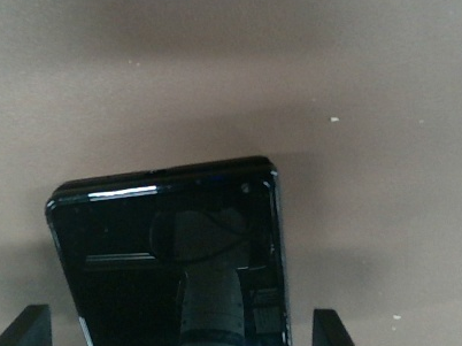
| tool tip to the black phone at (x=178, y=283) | 2.7 centimeters |
